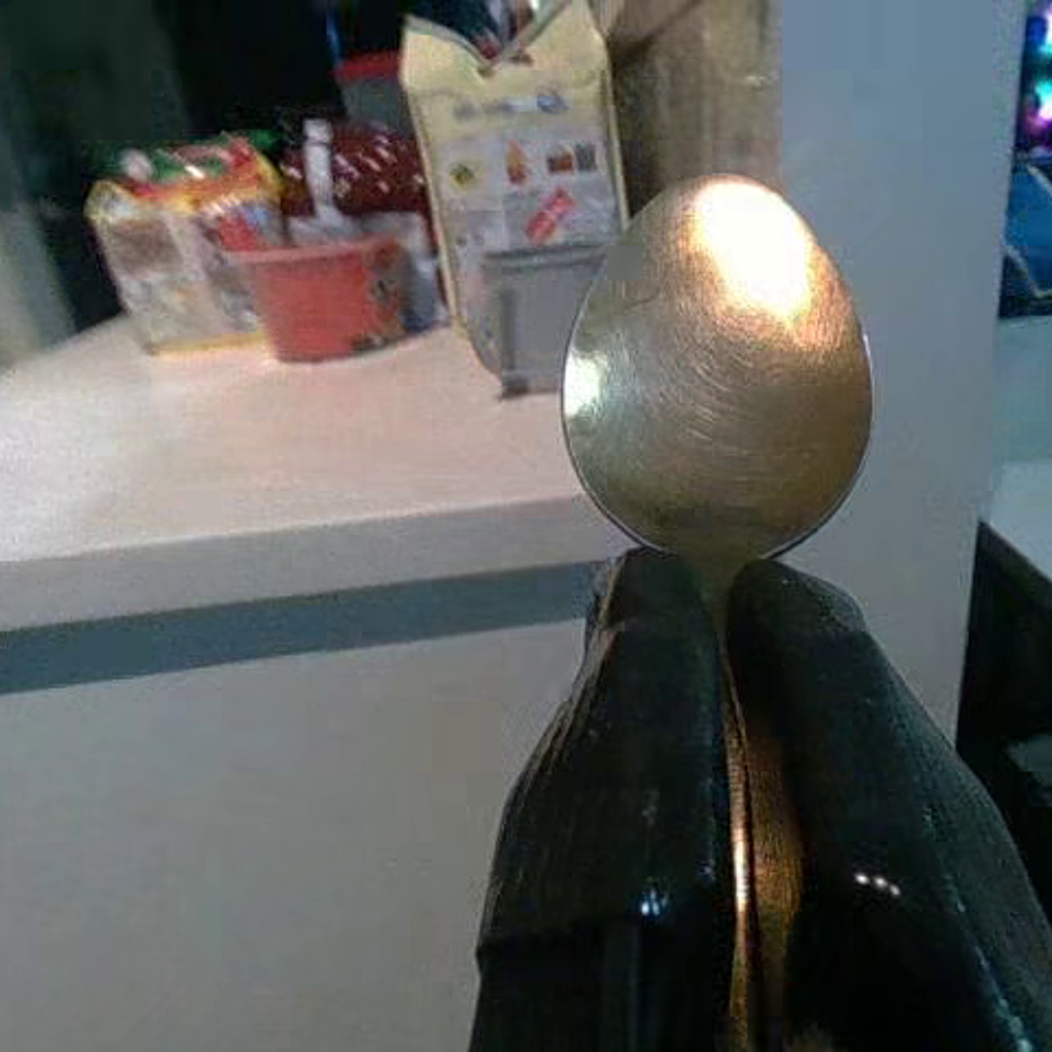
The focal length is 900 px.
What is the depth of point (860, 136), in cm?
33.8
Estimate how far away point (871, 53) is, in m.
0.33
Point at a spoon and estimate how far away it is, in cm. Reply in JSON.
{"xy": [717, 362], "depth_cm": 11.4}
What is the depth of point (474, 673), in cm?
43.7
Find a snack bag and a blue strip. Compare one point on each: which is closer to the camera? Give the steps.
Snack bag: pixel (187, 207), depth ≈ 71.8 cm
Blue strip: pixel (88, 652), depth ≈ 40.8 cm
Compare the depths: 40.8 < 71.8
Closer to the camera: blue strip
